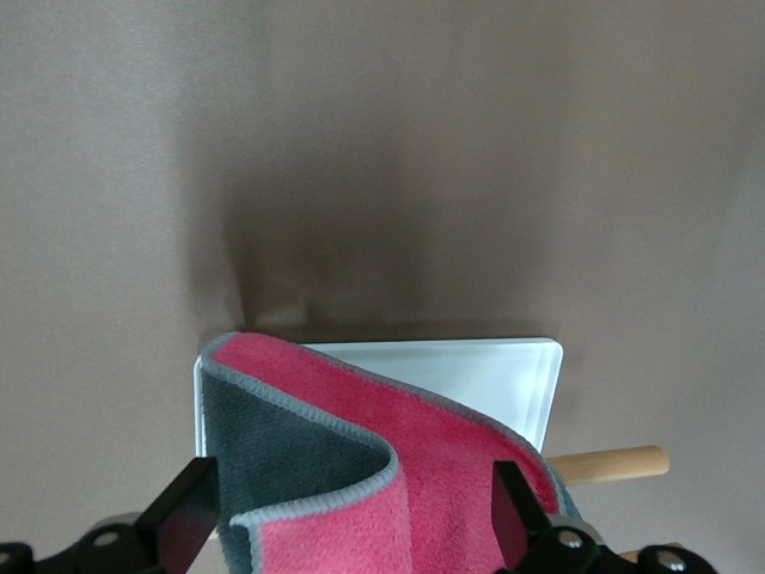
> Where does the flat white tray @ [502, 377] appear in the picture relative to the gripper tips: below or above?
Above
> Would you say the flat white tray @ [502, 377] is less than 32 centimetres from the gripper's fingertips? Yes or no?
Yes
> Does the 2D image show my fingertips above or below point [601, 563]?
Above
